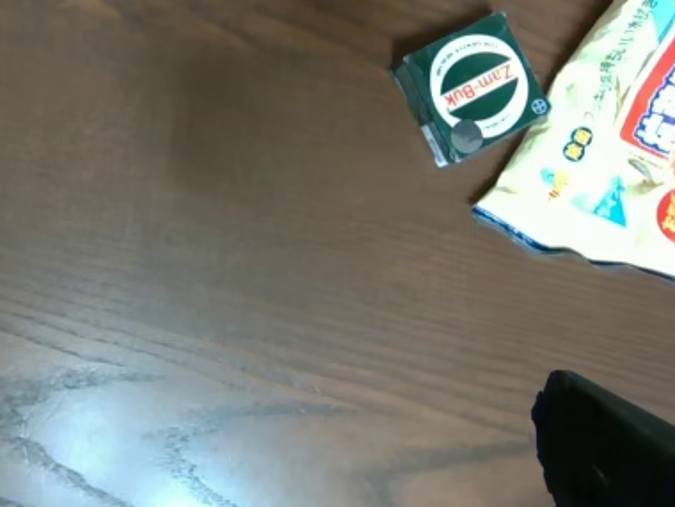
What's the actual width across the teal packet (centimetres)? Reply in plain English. 6.5 centimetres or so.
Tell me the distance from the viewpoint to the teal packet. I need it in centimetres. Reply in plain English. 30.4 centimetres or so.
